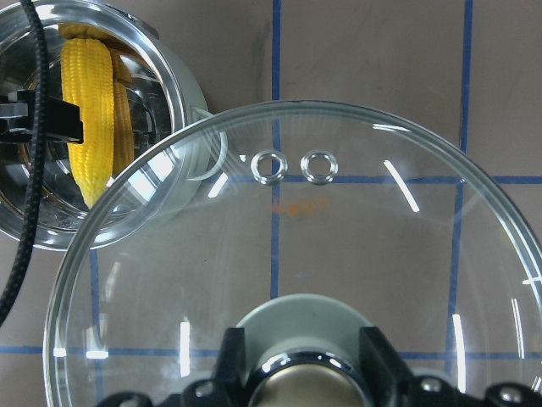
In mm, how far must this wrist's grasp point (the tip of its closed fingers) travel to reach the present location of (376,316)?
372

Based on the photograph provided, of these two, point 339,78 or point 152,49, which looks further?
point 339,78

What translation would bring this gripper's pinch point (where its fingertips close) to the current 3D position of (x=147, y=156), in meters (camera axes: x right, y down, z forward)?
(-0.073, -0.082, 0.031)

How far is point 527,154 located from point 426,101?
14.6 centimetres

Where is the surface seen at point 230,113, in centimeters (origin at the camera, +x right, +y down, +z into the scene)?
(-2.2, -4.3, 19.1)

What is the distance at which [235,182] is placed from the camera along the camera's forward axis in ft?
0.726

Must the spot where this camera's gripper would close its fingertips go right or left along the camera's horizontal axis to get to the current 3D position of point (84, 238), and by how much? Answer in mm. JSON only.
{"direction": "left", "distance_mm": 102}

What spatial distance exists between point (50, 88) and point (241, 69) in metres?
0.221

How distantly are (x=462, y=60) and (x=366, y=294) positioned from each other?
317 millimetres

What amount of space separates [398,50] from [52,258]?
52.4 cm

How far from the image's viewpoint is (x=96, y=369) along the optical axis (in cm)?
19.6

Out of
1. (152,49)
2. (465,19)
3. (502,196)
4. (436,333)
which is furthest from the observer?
(436,333)

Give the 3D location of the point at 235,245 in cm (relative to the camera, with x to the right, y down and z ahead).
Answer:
(-4.8, 5.3, 46.5)

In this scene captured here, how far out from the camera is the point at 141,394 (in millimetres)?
105

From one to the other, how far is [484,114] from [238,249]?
1.151ft

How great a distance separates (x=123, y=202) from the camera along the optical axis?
0.198 m

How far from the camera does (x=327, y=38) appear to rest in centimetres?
48.5

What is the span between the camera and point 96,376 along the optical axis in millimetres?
195

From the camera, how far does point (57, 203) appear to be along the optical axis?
0.435 m

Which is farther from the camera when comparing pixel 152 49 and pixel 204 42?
pixel 204 42

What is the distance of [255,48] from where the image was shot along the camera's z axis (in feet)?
1.599

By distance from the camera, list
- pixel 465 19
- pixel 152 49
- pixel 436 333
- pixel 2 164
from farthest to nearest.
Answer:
1. pixel 436 333
2. pixel 465 19
3. pixel 2 164
4. pixel 152 49

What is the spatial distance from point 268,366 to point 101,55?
0.400 metres

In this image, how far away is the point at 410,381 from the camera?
4.38 inches

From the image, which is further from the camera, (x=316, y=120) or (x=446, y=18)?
(x=446, y=18)

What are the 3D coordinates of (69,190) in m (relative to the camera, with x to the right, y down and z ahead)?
(-0.237, -0.012, 0.448)

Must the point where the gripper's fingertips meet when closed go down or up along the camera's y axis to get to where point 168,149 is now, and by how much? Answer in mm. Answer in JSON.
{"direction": "up", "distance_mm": 85}
